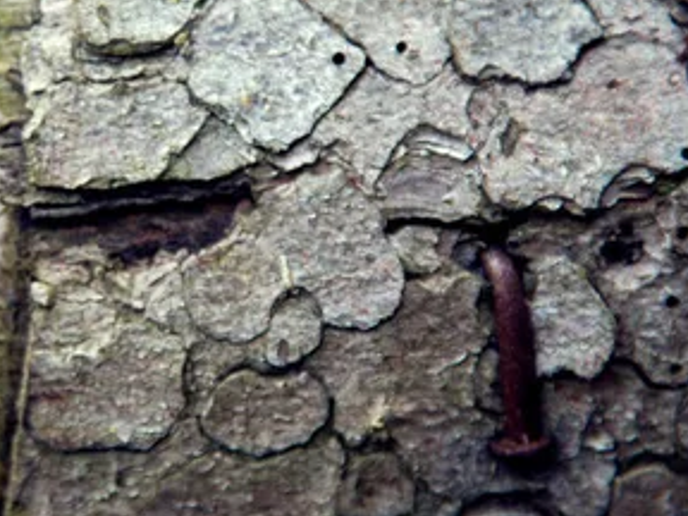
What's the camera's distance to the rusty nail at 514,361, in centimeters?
25.3 cm
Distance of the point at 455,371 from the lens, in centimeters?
25.7 cm
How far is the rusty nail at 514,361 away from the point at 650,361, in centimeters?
1.9 cm
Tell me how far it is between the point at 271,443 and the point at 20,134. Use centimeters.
5.3 cm
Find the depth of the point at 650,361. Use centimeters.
25.7 cm
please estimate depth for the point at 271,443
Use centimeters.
25.8 cm
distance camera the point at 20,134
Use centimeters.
25.7 cm
